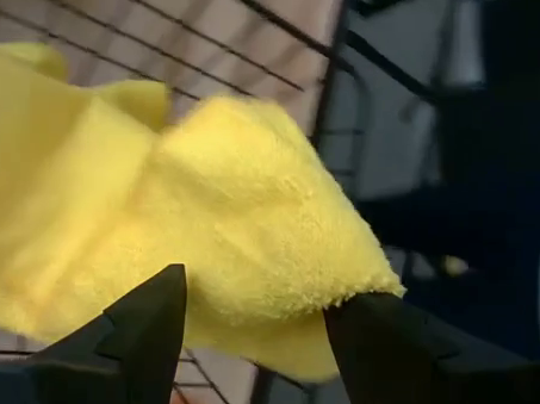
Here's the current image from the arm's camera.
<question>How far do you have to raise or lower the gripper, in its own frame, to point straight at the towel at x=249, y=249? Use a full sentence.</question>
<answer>In end-effector coordinates, the vertical delta from the gripper's pointing axis to the towel at x=249, y=249 is 1.2 cm up.</answer>
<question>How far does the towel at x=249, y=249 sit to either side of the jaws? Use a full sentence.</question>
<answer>Measured left/right from the fingertips, the towel at x=249, y=249 sits 0.3 cm to the left.</answer>
